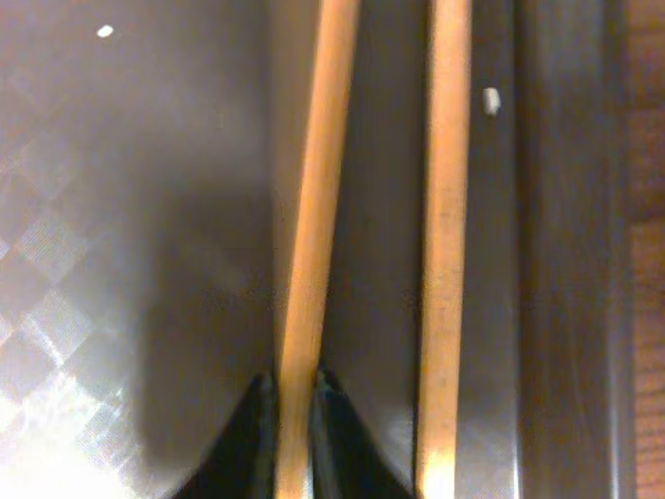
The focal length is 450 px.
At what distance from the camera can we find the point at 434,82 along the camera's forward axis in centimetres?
9.3

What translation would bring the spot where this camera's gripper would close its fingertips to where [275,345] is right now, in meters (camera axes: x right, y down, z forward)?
(-0.002, -0.013, 0.003)

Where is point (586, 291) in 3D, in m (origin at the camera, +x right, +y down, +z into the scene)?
(0.054, 0.009, 0.103)

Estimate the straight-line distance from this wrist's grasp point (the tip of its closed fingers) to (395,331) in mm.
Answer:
29

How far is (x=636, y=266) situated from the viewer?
0.359 feet

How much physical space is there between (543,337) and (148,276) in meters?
0.087

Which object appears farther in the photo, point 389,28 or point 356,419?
point 389,28

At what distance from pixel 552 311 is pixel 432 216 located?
0.035m

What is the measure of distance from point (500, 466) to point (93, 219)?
0.105 meters

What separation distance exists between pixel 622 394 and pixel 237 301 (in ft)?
0.288

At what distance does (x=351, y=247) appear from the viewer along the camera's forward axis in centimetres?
9.6

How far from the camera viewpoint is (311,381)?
89 mm

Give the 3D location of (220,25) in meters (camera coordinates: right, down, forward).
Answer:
(-0.024, -0.049, 0.095)

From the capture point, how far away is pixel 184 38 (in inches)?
3.72

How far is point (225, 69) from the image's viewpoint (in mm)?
96

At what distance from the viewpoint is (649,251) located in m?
0.110

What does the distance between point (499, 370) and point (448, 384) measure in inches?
0.63

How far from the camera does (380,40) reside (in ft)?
0.316

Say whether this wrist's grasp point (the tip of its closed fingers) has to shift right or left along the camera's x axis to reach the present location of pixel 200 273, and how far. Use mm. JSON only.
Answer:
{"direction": "left", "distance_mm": 18}

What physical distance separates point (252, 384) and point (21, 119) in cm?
7.5

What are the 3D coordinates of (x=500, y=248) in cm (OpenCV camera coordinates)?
(3.6, 0.0, 10.0)

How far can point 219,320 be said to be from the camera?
9.6 cm

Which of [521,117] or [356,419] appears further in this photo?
[521,117]
